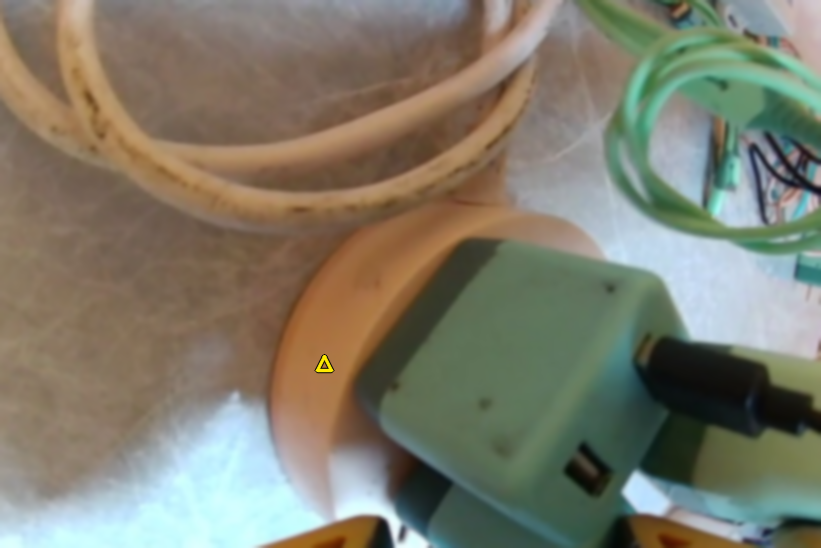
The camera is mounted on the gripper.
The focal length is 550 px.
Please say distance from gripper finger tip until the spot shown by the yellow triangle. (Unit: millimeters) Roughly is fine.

45

